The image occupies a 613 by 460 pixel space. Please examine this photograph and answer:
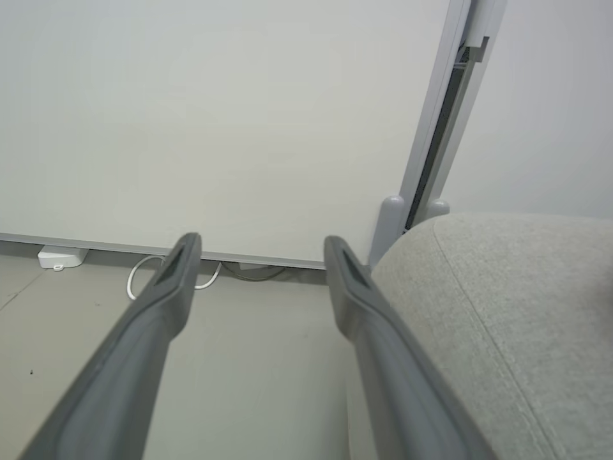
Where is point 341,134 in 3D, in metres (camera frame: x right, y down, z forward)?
(0.056, -0.159, 0.529)

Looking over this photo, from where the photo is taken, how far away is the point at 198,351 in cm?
53.0

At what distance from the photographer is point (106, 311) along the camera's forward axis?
570 millimetres

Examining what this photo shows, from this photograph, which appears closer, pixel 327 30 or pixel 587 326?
pixel 587 326

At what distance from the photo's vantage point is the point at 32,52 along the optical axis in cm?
43.7

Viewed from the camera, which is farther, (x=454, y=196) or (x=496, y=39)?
(x=454, y=196)

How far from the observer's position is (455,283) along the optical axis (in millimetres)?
241

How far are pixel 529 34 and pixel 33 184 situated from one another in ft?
2.902

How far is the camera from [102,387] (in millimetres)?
53

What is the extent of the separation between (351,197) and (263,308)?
0.927 feet

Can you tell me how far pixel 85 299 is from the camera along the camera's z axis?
0.587 metres

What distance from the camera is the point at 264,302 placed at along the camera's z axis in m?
0.652

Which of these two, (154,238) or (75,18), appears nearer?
(75,18)

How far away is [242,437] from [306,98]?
1.676 feet

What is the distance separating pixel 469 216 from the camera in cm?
32.3

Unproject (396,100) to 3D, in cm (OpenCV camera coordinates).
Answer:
(13.8, -20.2, 50.6)

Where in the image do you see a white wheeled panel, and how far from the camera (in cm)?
[178,127], 51.1 cm

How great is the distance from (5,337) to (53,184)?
0.297 m
